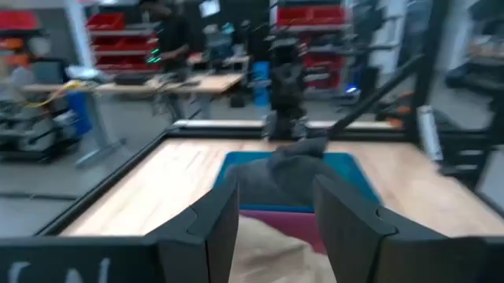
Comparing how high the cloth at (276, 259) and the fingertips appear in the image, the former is lower.
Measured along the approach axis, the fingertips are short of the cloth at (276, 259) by 0.136 m.
